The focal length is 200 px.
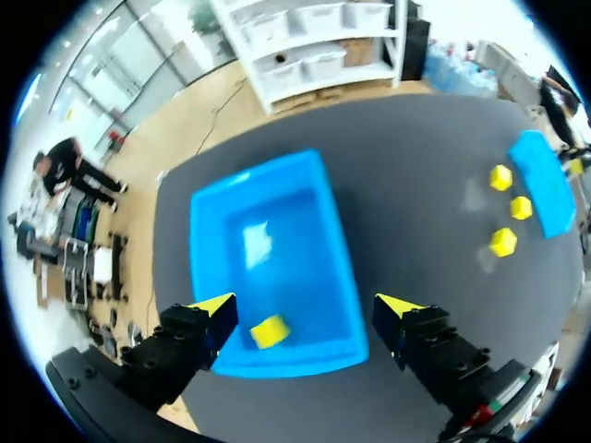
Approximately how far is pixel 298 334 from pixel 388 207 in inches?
8.07

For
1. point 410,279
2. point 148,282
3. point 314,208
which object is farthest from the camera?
point 148,282

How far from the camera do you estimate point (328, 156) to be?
284 mm

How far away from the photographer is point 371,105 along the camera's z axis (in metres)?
0.302

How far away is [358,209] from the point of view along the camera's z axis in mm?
253

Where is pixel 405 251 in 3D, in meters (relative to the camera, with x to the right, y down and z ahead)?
(0.131, 0.033, 0.226)

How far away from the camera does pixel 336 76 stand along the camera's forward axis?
1112 mm

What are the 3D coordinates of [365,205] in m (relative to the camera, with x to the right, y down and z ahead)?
(0.082, -0.027, 0.253)

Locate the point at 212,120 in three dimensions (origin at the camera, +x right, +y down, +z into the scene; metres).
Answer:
(-0.840, -0.964, 1.450)

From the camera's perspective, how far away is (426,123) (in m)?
0.273

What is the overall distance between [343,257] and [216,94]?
2.279 metres

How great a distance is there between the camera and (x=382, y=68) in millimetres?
1093

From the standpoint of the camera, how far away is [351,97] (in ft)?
4.043

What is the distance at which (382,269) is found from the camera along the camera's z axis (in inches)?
8.89

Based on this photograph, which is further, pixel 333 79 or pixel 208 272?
pixel 333 79

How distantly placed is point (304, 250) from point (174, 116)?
2538 mm

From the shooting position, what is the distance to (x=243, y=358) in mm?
189

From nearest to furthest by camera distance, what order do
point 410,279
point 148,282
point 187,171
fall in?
1. point 410,279
2. point 187,171
3. point 148,282

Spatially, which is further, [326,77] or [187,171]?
[326,77]

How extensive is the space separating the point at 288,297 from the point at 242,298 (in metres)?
0.066

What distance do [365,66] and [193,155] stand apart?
1.590 meters

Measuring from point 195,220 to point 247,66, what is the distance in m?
1.273

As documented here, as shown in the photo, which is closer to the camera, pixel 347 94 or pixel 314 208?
pixel 314 208
